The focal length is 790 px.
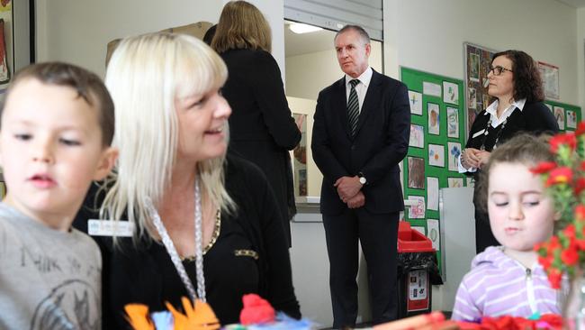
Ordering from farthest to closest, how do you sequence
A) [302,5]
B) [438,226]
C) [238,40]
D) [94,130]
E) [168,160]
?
[438,226] → [302,5] → [238,40] → [168,160] → [94,130]

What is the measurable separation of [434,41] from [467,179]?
4.26ft

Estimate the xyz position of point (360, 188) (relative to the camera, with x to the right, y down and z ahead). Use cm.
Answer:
(35, 12, 404)

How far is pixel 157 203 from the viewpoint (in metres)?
1.38

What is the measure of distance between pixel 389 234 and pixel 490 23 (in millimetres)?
3939

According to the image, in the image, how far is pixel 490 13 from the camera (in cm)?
736

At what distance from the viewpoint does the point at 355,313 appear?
4.23m

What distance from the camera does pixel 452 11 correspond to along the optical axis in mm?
6855

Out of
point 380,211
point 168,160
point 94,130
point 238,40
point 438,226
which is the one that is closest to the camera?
point 94,130

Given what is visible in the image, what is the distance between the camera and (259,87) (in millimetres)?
3150

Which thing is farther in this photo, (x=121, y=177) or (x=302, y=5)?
(x=302, y=5)

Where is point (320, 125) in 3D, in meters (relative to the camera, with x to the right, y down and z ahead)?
(0.15, -0.21, 4.27)

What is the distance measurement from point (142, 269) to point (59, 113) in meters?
0.43

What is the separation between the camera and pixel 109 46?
4.91 meters

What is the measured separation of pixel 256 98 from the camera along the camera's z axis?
3.18 meters

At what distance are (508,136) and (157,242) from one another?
110 inches

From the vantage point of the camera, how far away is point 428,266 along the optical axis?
18.3 ft

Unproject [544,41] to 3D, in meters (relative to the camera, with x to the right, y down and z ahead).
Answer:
(2.61, -1.27, 8.14)

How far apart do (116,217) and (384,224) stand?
9.29 ft

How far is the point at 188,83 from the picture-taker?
1324 mm

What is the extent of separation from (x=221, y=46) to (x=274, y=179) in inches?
23.3

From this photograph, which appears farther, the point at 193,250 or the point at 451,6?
the point at 451,6

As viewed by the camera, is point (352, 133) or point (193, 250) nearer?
point (193, 250)
